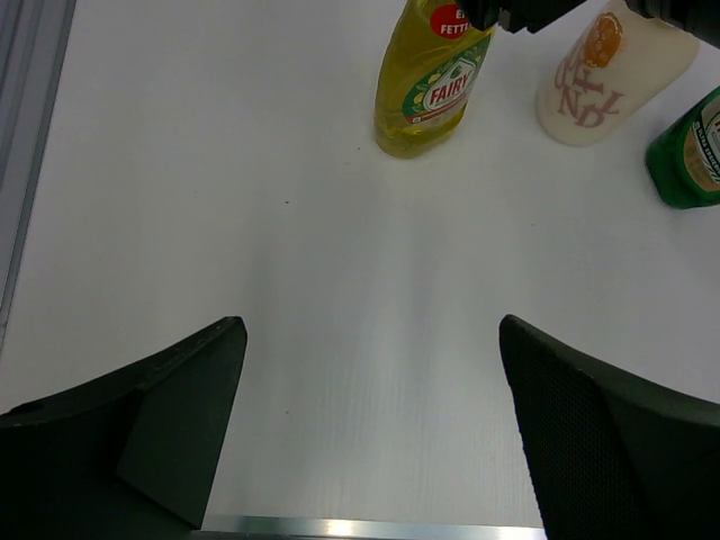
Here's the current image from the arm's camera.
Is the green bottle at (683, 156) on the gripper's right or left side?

right

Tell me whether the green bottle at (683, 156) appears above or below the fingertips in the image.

above

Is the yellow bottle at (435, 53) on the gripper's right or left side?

right

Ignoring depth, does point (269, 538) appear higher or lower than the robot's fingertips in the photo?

lower

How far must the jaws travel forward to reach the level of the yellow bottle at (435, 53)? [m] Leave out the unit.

0.195

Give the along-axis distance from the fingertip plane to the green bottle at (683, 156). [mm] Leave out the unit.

240

